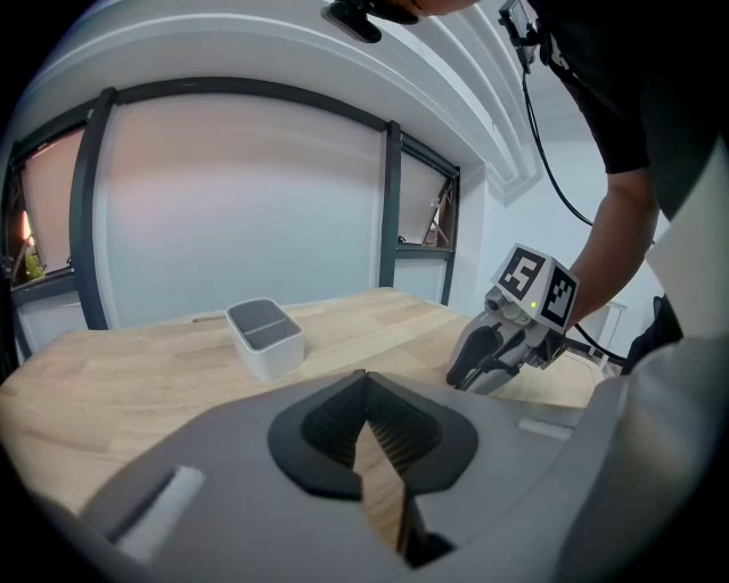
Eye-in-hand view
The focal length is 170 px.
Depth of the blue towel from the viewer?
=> There isn't a blue towel in this view.
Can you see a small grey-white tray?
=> Yes.
